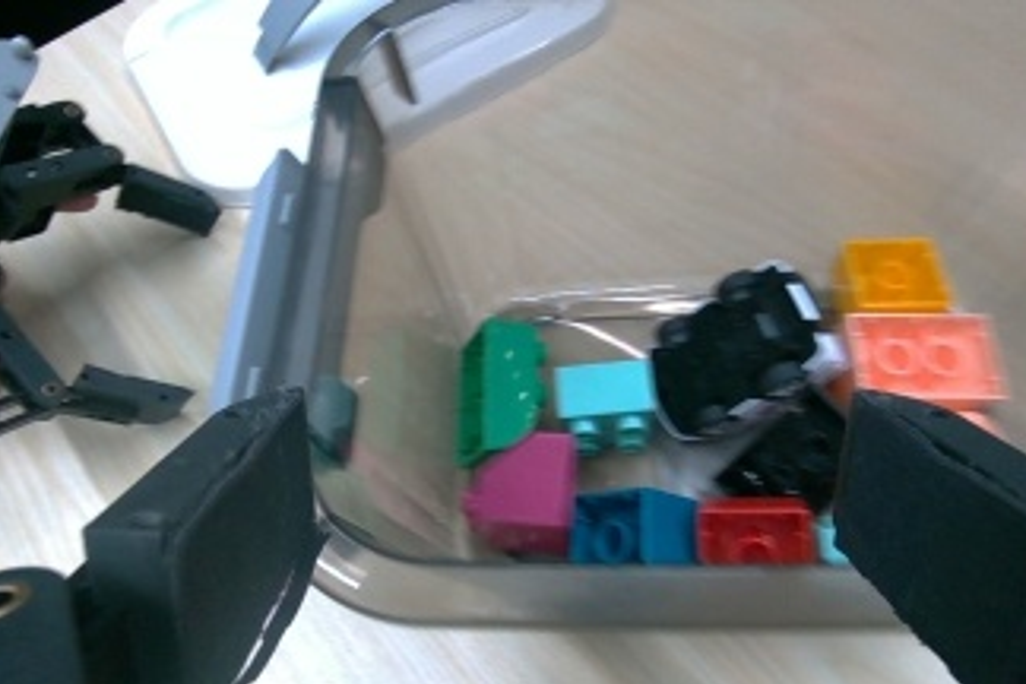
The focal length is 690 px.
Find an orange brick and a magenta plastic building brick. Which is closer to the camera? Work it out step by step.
Orange brick: pixel (891, 280), depth ≈ 25.2 cm
Magenta plastic building brick: pixel (524, 486), depth ≈ 21.6 cm
Compare the depths: 21.6 < 25.2
Answer: magenta plastic building brick
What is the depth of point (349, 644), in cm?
23.5
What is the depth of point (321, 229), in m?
0.16
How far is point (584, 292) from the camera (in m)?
0.29
